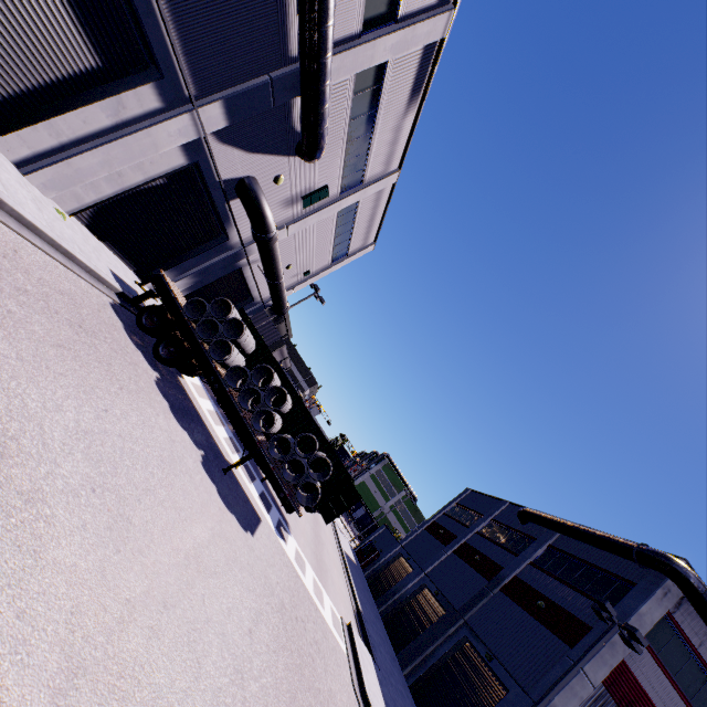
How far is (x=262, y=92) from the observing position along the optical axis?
11156mm

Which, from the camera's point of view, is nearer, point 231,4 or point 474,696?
point 231,4

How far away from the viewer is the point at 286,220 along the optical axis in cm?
1853

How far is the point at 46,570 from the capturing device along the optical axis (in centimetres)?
370

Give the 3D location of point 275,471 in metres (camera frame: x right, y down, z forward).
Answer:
(-2.60, 3.93, 11.82)

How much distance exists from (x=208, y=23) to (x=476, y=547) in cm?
3495

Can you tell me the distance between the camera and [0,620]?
9.91 feet

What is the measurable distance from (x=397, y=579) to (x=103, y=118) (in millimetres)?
37988

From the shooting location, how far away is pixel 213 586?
677 centimetres

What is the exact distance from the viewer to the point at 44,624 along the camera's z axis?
132 inches

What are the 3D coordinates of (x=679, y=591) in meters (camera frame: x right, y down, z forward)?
(15.68, 11.44, 16.98)

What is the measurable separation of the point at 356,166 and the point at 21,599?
1928cm

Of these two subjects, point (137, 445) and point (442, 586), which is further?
point (442, 586)

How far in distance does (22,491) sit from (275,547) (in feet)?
32.8

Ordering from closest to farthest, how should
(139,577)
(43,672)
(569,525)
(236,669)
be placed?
(43,672)
(139,577)
(236,669)
(569,525)

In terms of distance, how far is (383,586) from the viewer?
3362 centimetres

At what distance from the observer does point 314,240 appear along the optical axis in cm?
2220

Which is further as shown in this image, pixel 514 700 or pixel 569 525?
pixel 569 525

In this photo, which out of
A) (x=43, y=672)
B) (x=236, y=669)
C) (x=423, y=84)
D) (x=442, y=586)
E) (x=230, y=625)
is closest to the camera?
(x=43, y=672)

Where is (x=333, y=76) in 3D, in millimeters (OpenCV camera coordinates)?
(-704, -9528, 12172)

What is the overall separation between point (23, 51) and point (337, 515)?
17.0 metres

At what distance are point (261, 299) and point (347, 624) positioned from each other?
1953 centimetres

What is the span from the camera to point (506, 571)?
24.3m
